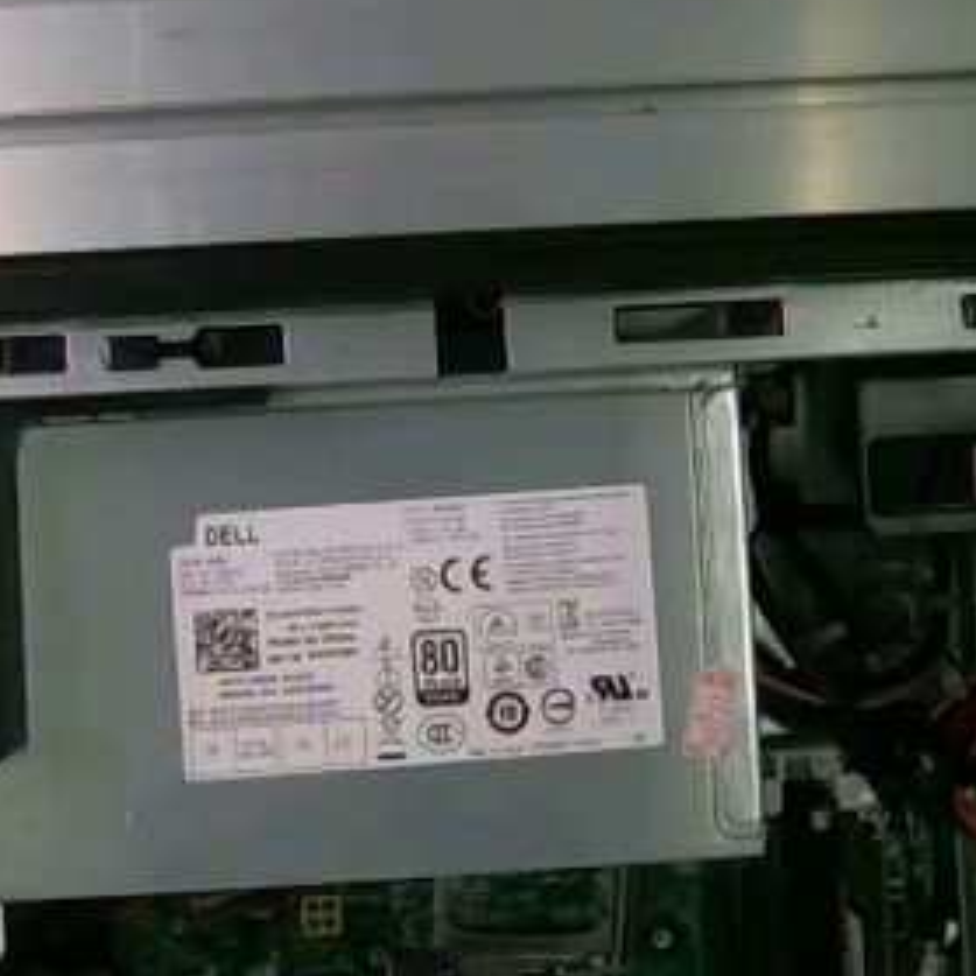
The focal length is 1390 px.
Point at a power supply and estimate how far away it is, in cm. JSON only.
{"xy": [379, 645], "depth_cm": 22.3}
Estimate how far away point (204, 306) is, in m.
0.21
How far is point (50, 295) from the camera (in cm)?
21.3
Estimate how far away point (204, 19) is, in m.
0.39
